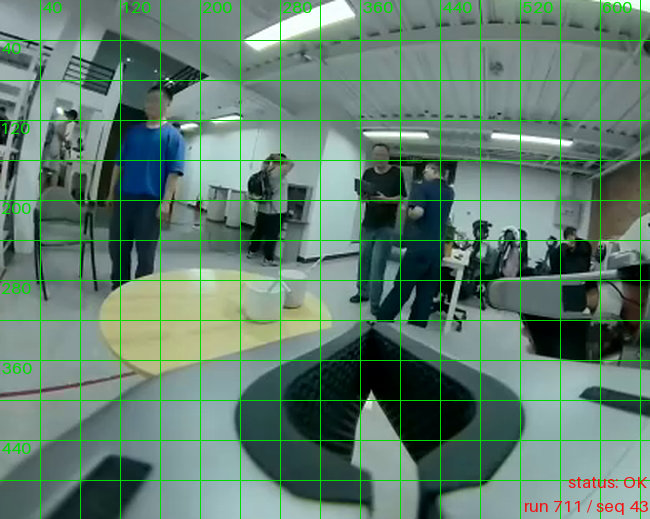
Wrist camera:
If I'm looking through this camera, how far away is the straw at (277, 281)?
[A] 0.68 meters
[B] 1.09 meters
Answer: A
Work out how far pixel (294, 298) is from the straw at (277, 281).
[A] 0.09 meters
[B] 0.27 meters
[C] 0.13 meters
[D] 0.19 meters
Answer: A
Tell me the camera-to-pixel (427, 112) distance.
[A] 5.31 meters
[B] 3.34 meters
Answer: B
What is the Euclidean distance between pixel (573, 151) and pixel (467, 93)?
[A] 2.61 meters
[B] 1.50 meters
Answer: A
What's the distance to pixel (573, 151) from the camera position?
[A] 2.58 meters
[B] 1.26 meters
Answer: A
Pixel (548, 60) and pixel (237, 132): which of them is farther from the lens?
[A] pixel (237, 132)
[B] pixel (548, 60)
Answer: A
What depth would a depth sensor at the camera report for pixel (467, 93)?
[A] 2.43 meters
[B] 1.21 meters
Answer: A
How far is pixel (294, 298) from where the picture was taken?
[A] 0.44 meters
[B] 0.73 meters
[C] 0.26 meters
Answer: B
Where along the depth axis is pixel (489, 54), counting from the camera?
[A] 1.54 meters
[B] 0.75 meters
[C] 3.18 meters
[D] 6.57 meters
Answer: A
